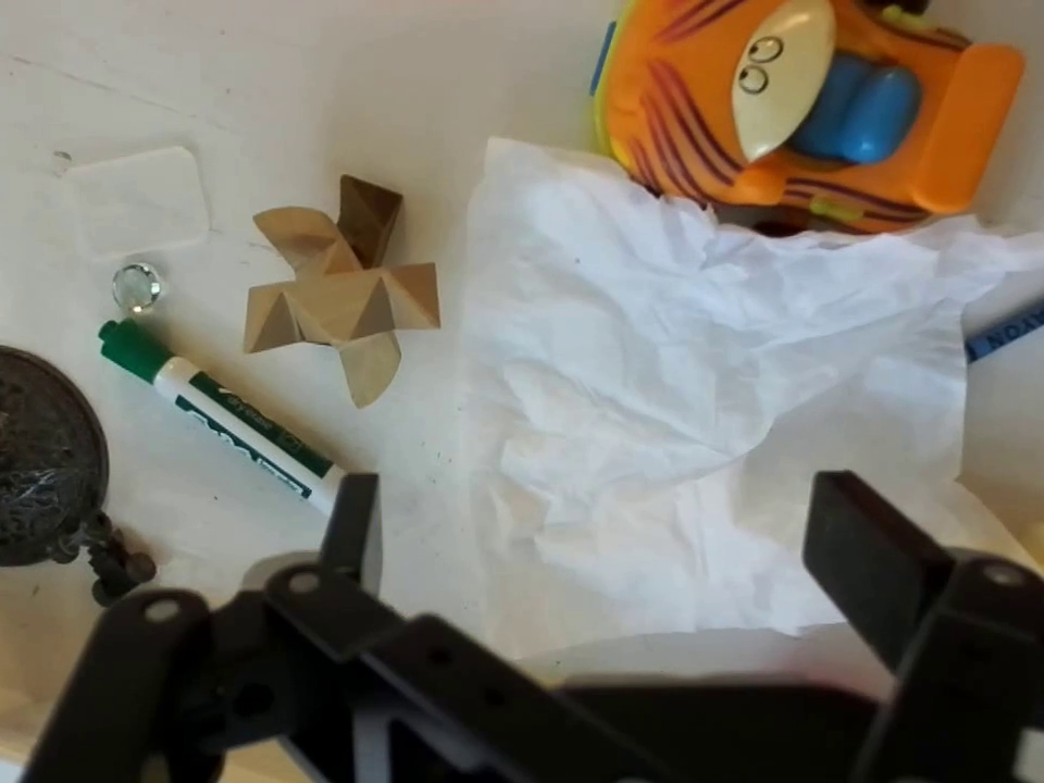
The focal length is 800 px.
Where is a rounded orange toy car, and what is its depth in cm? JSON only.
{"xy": [818, 107], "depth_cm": 24.1}
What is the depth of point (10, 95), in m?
0.31
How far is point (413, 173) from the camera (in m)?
0.30
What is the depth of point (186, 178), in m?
0.31
